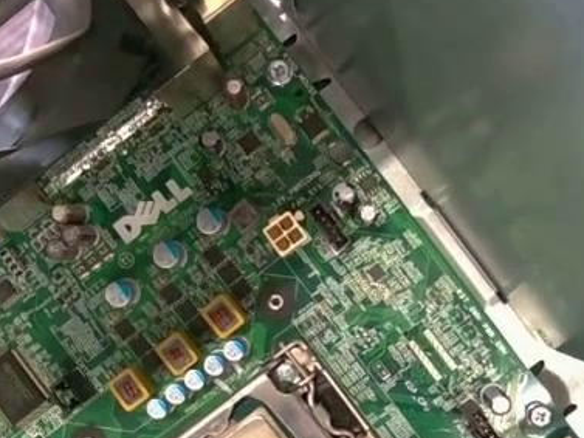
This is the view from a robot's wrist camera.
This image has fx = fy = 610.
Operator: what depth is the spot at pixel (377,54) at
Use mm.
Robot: ~147 millimeters
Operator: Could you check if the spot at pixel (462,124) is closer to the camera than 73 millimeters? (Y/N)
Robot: N
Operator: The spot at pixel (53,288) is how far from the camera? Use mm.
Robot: ~195 millimeters
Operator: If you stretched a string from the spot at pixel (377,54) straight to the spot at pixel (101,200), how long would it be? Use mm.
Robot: ~99 millimeters
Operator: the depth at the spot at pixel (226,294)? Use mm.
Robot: ~187 millimeters
